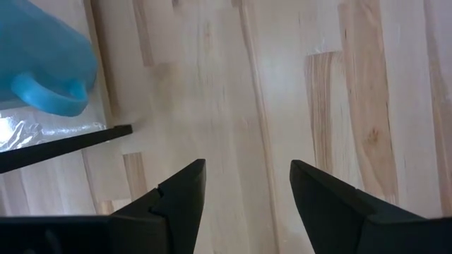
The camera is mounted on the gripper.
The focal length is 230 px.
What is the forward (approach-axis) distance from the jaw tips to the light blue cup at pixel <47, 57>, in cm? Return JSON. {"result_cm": 6.3}
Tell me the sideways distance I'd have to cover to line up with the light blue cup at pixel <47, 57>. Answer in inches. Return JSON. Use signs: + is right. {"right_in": -5.2}
